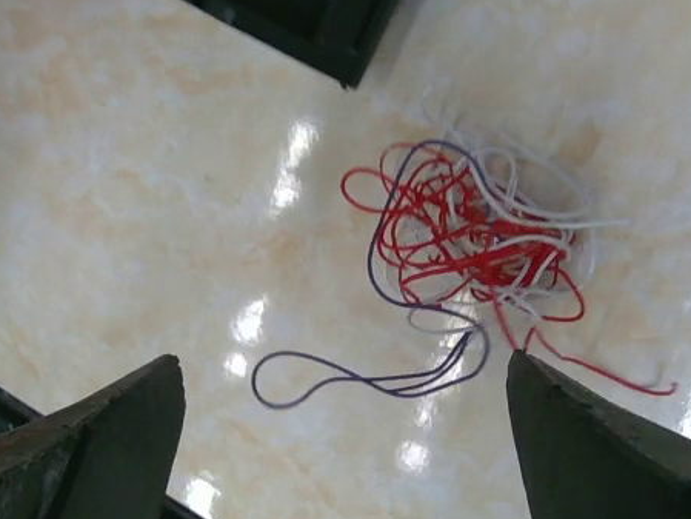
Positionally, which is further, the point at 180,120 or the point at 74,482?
the point at 180,120

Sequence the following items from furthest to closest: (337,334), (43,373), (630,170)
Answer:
1. (43,373)
2. (337,334)
3. (630,170)

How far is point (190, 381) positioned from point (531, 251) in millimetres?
213

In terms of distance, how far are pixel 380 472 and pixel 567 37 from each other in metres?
0.23

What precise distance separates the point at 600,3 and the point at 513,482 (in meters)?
0.23

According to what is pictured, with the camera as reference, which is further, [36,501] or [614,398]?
[614,398]

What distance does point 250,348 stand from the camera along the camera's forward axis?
34.5cm

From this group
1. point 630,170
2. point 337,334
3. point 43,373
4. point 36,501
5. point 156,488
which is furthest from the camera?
point 43,373

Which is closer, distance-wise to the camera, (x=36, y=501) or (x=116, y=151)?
(x=36, y=501)

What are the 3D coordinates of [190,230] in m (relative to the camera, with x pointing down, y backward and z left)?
(-0.017, -0.356, 0.091)

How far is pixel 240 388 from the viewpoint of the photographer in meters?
0.35

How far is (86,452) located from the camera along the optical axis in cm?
9.3

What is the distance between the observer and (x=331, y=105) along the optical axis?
1.038 ft

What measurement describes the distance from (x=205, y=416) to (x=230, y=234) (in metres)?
0.11

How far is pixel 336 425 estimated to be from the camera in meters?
0.33

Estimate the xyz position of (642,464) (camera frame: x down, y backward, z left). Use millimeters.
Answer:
(28, -81, -41)

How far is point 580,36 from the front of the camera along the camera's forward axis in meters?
0.27

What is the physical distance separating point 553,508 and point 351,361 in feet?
0.69

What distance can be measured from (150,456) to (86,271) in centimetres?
29.8

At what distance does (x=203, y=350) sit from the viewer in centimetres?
35.8

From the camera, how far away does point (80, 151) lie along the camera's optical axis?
38.5 cm

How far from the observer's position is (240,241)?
1.125 feet

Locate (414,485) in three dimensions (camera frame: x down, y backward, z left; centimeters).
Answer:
(11.9, -31.0, -3.6)
